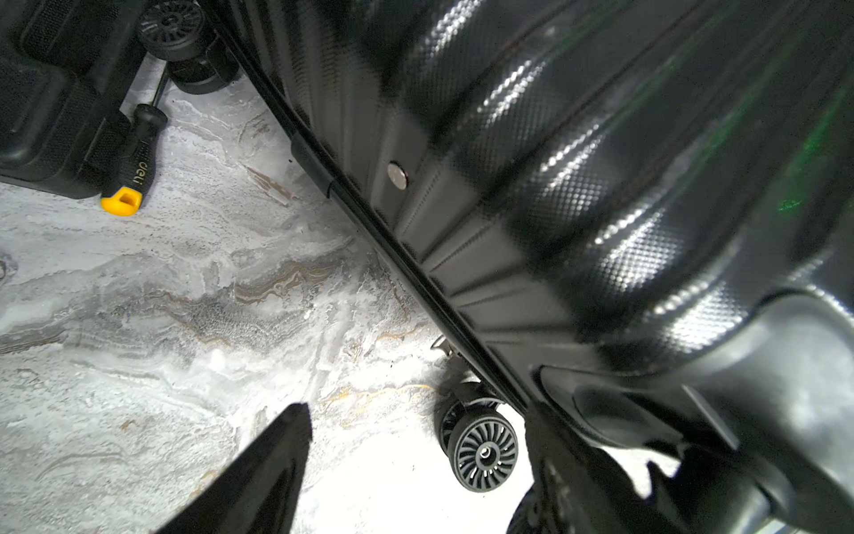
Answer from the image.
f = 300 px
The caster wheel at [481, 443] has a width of 0.054 m.
